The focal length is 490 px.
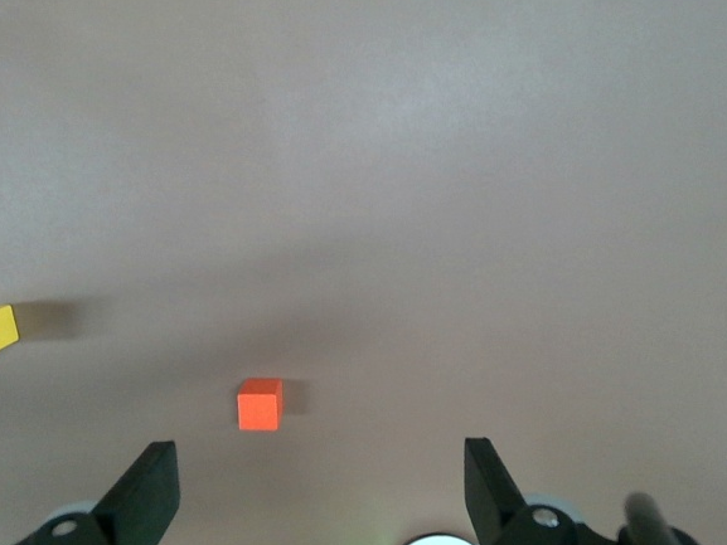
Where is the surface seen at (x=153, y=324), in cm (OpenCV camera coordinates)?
(-27.9, 6.8, 64.0)

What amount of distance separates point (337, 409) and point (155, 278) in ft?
0.977

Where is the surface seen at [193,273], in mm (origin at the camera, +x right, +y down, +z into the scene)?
(-220, 2, 625)

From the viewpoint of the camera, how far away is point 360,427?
2.209ft

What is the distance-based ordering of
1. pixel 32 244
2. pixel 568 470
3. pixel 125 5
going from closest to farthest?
pixel 125 5 → pixel 32 244 → pixel 568 470

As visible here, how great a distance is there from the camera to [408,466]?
0.687 m

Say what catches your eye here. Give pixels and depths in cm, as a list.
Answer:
- yellow cube (1, 327): 61.0 cm

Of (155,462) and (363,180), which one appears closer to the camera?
(155,462)

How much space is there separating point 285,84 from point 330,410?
0.426 meters

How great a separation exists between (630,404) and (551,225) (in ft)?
0.908

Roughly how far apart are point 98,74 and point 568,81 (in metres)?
0.560

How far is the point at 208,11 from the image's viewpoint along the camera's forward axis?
0.557 metres

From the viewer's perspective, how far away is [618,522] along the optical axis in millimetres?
708

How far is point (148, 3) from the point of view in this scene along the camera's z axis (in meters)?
0.555

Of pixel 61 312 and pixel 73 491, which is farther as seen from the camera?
pixel 73 491

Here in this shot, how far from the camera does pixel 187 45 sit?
56.6 cm

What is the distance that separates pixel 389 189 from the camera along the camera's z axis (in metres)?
0.604

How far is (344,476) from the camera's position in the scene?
69.0 centimetres
